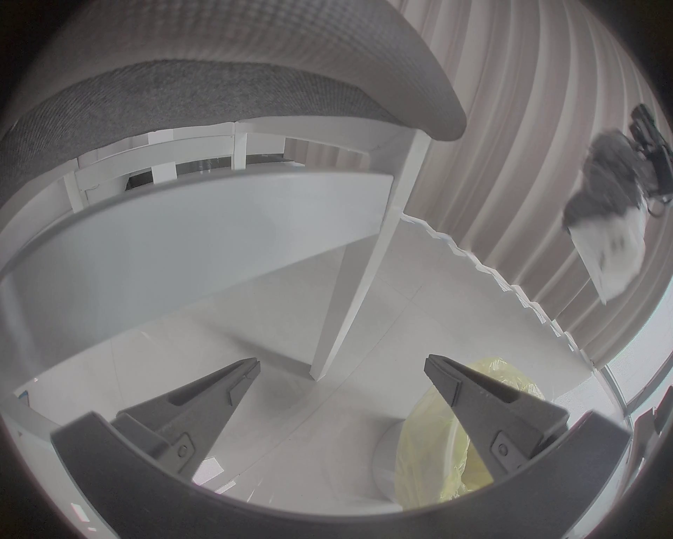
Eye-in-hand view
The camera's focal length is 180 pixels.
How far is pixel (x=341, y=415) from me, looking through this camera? I'd say 310 millimeters.
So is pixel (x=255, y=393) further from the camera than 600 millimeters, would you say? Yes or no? No.
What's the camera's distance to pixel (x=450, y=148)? About 848 millimeters.
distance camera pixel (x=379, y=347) That's 448 millimeters.
